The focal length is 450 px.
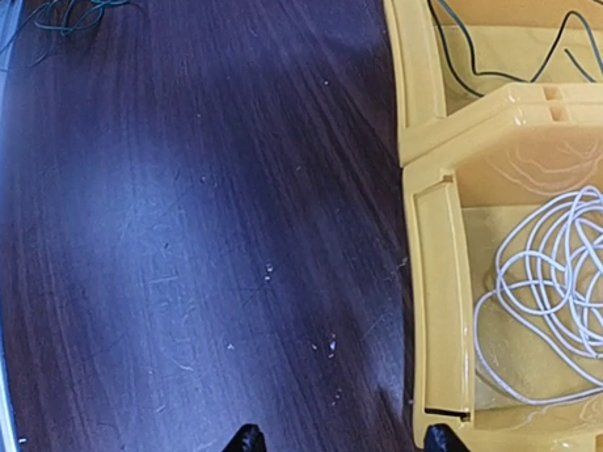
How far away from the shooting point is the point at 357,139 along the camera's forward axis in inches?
9.22

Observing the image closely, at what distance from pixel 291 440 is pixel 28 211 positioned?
22.1 cm

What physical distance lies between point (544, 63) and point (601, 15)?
0.166ft

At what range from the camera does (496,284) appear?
190 mm

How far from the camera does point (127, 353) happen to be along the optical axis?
0.719ft

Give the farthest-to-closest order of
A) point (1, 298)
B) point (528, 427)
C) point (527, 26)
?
point (1, 298)
point (527, 26)
point (528, 427)

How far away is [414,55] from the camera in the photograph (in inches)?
7.79

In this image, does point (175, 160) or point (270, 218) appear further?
point (175, 160)

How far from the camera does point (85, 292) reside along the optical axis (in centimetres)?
23.5

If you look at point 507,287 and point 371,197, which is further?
point 371,197

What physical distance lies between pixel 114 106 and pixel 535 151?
25.4 centimetres

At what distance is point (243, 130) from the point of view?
249 mm

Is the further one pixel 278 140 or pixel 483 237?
pixel 278 140

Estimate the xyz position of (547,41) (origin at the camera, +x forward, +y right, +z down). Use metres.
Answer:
(0.229, 0.150, -0.114)

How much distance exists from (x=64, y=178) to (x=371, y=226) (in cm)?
19.9

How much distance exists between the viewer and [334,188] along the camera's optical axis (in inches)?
8.96

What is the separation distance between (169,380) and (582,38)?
0.313m

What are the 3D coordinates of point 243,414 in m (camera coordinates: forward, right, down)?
(0.199, -0.029, 0.090)

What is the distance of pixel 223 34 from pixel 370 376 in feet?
0.756

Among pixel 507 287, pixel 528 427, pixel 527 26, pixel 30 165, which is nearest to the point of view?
pixel 528 427

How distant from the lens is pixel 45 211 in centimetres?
25.9

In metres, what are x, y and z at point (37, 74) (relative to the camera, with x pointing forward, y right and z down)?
(0.307, -0.219, -0.121)

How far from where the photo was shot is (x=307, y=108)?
246 millimetres
